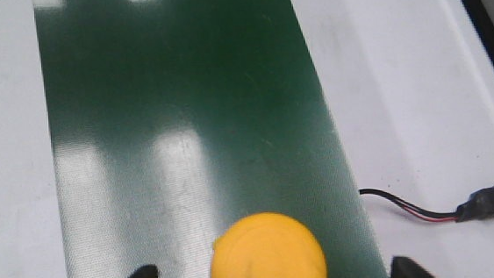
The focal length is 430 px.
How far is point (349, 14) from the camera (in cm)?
35.6
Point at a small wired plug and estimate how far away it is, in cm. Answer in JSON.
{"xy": [485, 204], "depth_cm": 30.4}
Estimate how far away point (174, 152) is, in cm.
22.2
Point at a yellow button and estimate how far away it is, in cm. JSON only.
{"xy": [268, 274], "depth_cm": 14.1}
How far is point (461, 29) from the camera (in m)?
0.367
